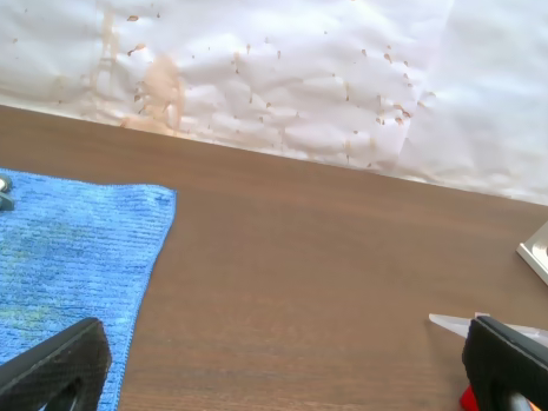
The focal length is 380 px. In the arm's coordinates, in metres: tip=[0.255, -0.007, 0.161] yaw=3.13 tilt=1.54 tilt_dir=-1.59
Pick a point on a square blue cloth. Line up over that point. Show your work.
Square blue cloth: pixel (51, 269)
Where the gripper would land: below the image
Error right in the image ≈ -0.165 m
Error up in the image ≈ 0.169 m
Image right, in the arm's axes = (cos(yaw), sin(yaw)) = (cos(3.13), sin(3.13)) = (-1.000, 0.012)
Image up, in the arm's axes = (-sin(yaw), cos(yaw)) = (-0.012, -1.000)
Move = error right * image right + error up * image up = -0.165 * (-1.000, 0.012) + 0.169 * (-0.012, -1.000) = (0.163, -0.171) m
New position = tip + move = (0.255, -0.007) + (0.163, -0.171) = (0.418, -0.178) m
Length of the move = sqrt(0.163^2 + (-0.171)^2) = 0.236 m
Already lined up (within 0.02 m)? 0.236 >= 0.02, so no
